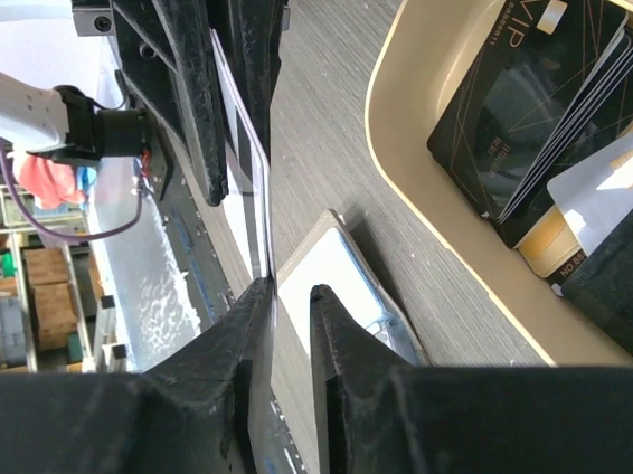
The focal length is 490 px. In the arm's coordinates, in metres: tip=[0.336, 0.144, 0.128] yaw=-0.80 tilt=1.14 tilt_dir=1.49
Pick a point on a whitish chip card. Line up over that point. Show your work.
Whitish chip card: pixel (632, 162)
Spot straight below the gripper: (495, 259)
Error right in the picture ≈ 0.053 m
Error up in the picture ≈ 0.040 m
Picture right, in the arm's axes = (cos(yaw), sin(yaw)) = (cos(-0.80), sin(-0.80)) = (0.697, -0.717)
Picture up, in the arm's axes = (-sin(yaw), cos(yaw)) = (0.717, 0.697)
Move = error right × picture right + error up × picture up = 0.053 × (0.697, -0.717) + 0.040 × (0.717, 0.697) = (0.066, -0.010) m
Target = tip + move = (0.336, 0.144) + (0.066, -0.010) = (0.402, 0.134) m
Distance to move = √(0.066² + (-0.010)²) = 0.067 m
Lined up to begin with (within 0.02 m)? 0.067 ≥ 0.02, so no
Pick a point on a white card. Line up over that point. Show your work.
White card: pixel (244, 162)
Spot straight below the gripper: (495, 259)
Error right in the picture ≈ 0.001 m
Error up in the picture ≈ 0.040 m
Picture right, in the arm's axes = (cos(yaw), sin(yaw)) = (cos(-0.80), sin(-0.80)) = (0.697, -0.717)
Picture up, in the arm's axes = (-sin(yaw), cos(yaw)) = (0.717, 0.697)
Move = error right × picture right + error up × picture up = 0.001 × (0.697, -0.717) + 0.040 × (0.717, 0.697) = (0.029, 0.027) m
Target = tip + move = (0.336, 0.144) + (0.029, 0.027) = (0.365, 0.171) m
Distance to move = √(0.029² + 0.027²) = 0.040 m
Lined up to begin with (within 0.02 m)? 0.040 ≥ 0.02, so no
